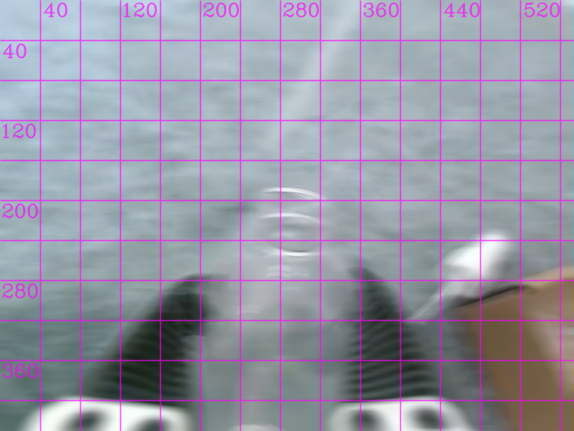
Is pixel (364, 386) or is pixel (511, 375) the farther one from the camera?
Pixel (511, 375).
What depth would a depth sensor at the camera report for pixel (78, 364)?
17.4 centimeters.
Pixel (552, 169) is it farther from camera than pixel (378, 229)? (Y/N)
Y.
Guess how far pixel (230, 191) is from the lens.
21.9 centimeters.
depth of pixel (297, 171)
23.4 centimeters.
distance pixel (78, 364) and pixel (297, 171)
14.3 centimeters.
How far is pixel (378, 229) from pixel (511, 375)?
9.7 centimeters.
